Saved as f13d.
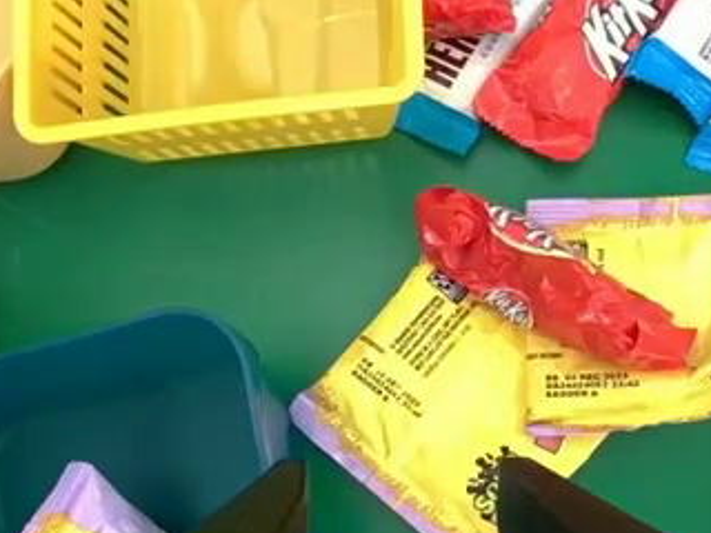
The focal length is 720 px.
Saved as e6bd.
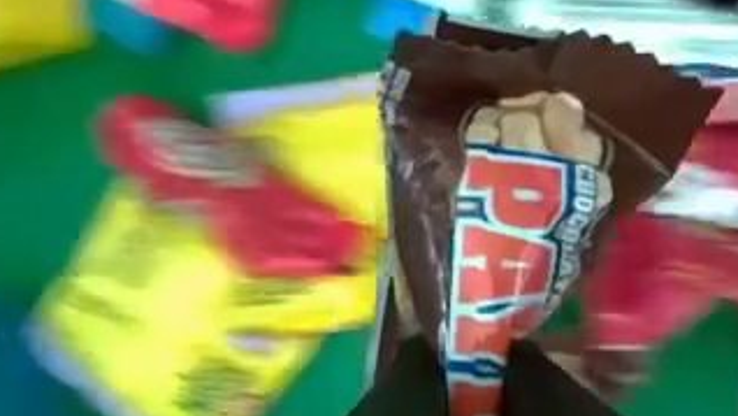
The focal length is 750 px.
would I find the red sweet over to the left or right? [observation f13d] right
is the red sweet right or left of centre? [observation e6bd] left
